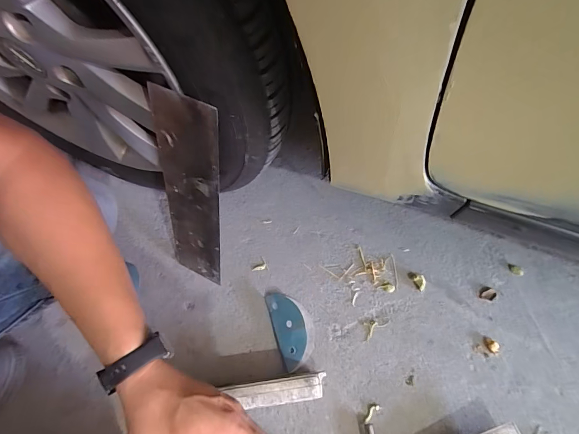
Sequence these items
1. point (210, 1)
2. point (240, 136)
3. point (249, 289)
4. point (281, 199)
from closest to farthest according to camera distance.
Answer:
point (210, 1) < point (240, 136) < point (249, 289) < point (281, 199)

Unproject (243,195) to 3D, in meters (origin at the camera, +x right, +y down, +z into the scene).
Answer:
(-0.085, -0.041, 0.640)

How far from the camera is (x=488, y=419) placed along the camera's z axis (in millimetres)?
486

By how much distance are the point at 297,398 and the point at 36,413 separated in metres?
0.386

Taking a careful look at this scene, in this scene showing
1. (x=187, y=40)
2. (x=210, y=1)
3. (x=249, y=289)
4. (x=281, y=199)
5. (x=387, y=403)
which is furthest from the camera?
(x=281, y=199)

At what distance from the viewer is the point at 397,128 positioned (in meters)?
0.376

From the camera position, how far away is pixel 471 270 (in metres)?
0.578

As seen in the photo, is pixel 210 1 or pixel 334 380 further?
pixel 334 380

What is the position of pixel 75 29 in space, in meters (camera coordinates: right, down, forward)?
(-0.209, -0.184, 0.337)

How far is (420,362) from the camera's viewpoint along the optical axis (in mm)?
520

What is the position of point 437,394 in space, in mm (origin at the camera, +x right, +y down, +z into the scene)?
(217, 259, 502)

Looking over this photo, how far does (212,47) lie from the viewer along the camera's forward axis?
0.276 m

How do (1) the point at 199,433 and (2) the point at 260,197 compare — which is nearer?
(1) the point at 199,433

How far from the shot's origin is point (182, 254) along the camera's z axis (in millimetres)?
563

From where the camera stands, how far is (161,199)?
63.5 centimetres

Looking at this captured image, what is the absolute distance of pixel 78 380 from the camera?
517 millimetres

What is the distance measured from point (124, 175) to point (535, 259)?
0.724m

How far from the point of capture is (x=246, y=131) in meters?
0.359

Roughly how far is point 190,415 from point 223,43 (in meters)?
0.290

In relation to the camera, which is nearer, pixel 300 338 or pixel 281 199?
pixel 300 338

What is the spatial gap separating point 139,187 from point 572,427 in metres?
0.768

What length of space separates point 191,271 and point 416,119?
0.421 m

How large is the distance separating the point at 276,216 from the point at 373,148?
271 millimetres
